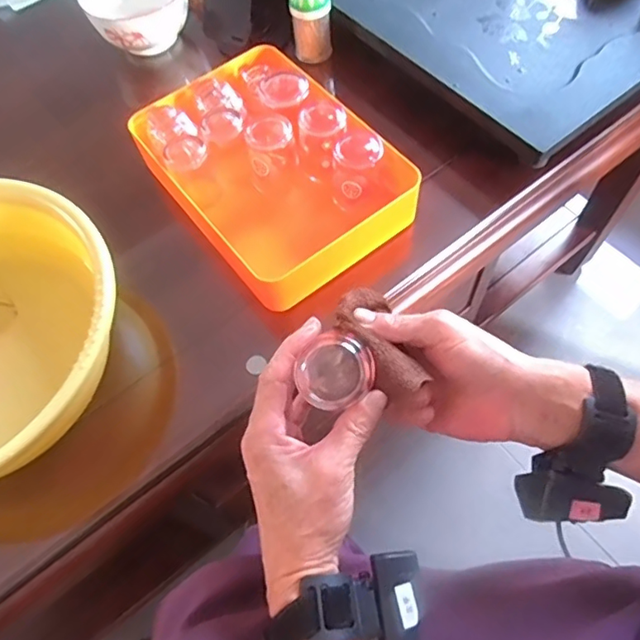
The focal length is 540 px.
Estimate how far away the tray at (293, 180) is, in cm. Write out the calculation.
Endpoints: (202, 75), (359, 261)
Actual span ~ 26.2 cm
Span in pixels = sqrt((359 - 202)**2 + (261 - 75)**2) = 243 px
Depth = focal length * actual span / span in pixels = 540 * 26.2 / 243 = 58.2 cm
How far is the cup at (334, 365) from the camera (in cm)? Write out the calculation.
Endpoints: (334, 328), (334, 412)
Actual span ~ 5.7 cm
Span in pixels = 412 - 328 = 84 px
Depth = focal length * actual span / span in pixels = 540 * 5.7 / 84 = 36.6 cm
